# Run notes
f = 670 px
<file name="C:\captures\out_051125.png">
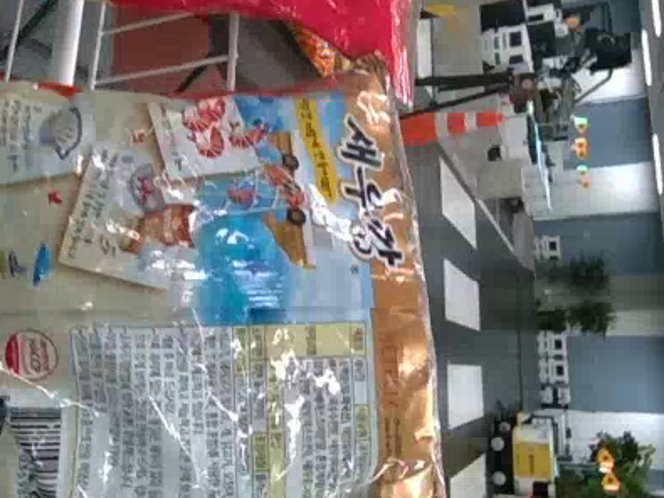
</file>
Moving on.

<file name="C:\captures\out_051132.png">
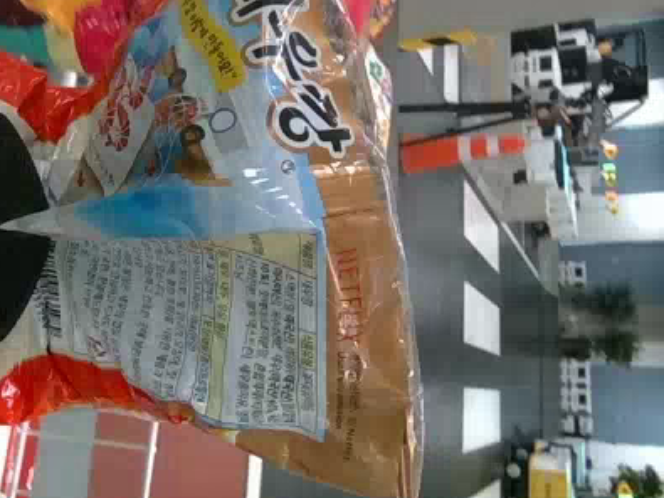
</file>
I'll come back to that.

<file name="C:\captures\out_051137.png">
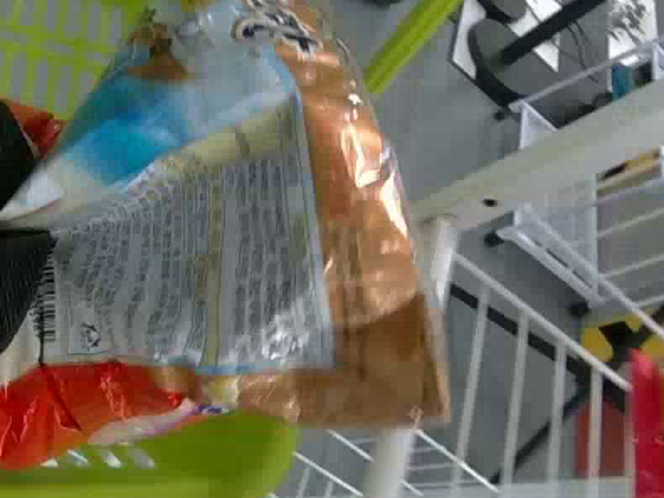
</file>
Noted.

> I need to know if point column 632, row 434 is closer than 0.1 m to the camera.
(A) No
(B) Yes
A
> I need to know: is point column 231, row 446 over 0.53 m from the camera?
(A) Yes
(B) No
B
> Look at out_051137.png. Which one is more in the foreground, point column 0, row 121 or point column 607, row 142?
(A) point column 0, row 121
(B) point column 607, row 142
A
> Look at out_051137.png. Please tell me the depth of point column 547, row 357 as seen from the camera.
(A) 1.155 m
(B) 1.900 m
B
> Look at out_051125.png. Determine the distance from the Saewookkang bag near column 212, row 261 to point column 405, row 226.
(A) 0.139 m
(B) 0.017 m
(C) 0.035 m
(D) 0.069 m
D
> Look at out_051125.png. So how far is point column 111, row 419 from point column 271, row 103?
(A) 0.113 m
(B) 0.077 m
A
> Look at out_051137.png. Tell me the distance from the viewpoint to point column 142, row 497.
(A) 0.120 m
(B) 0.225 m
B
